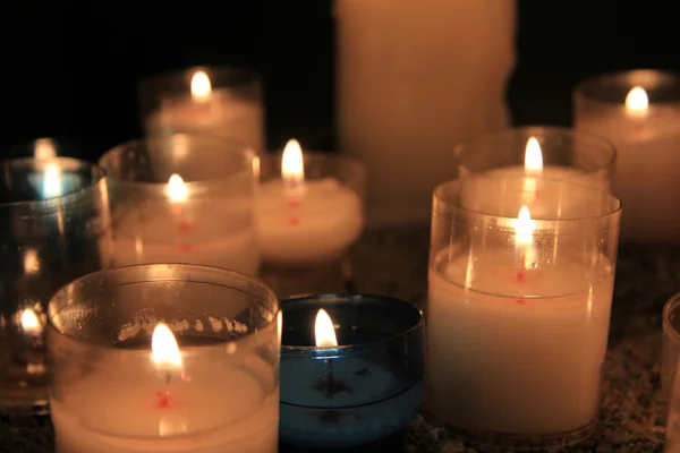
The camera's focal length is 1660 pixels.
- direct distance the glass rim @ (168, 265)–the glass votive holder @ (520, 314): 3.9 in
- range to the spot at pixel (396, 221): 24.8 in
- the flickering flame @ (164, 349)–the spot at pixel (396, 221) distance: 9.0 in
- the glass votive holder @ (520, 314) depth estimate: 18.2 in
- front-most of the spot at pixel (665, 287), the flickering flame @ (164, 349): the flickering flame @ (164, 349)
